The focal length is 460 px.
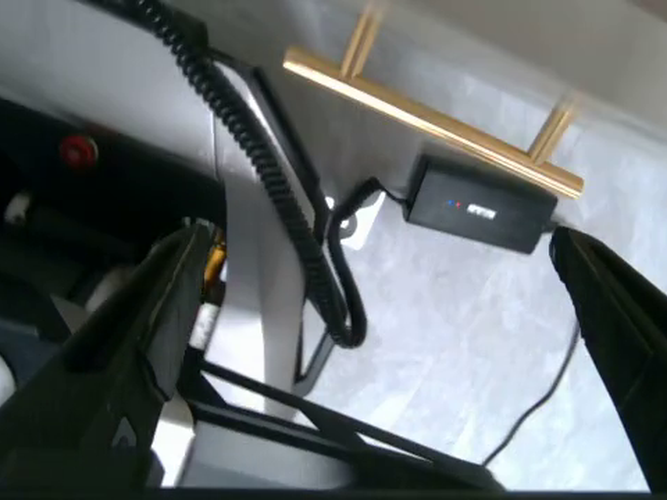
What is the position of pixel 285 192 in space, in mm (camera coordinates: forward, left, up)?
(422, 44, 54)

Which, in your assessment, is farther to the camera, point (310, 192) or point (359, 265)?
point (359, 265)

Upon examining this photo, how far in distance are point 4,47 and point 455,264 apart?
0.596 m

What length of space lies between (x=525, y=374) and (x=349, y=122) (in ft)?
1.803

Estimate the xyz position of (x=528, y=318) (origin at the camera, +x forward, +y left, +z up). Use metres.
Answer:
(0.747, -0.327, -0.115)

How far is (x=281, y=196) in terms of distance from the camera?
42.2 centimetres

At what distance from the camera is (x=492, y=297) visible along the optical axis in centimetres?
73.0

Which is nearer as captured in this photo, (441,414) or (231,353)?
(231,353)

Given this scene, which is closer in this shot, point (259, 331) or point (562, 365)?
point (259, 331)

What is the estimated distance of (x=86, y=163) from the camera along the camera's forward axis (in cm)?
43.9

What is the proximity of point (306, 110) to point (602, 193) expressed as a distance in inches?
17.88

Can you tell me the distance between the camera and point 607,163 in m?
0.641

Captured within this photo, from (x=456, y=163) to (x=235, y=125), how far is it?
1.148ft

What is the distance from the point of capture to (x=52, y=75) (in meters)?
0.401

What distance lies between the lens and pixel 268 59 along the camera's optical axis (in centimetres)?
59.2

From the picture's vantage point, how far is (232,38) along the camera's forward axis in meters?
0.582

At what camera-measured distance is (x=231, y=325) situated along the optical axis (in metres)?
0.497

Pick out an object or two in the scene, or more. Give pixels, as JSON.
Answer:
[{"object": "gold bar handle", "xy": [435, 124]}]
